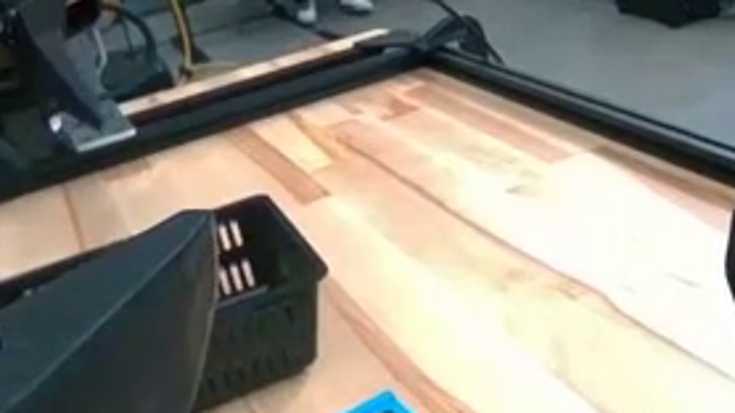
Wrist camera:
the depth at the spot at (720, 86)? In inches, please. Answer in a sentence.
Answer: The spot at (720, 86) sits about 113.2 in away.
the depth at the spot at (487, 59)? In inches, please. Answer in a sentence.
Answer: The spot at (487, 59) sits about 31.5 in away.
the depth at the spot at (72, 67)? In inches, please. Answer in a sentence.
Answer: The spot at (72, 67) sits about 17.9 in away.
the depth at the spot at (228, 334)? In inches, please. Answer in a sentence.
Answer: The spot at (228, 334) sits about 15.8 in away.
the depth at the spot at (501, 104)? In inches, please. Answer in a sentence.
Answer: The spot at (501, 104) sits about 28.1 in away.
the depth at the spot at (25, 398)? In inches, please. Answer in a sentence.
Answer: The spot at (25, 398) sits about 2.7 in away.
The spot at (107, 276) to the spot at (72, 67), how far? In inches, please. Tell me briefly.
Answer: Just about 15.6 in.
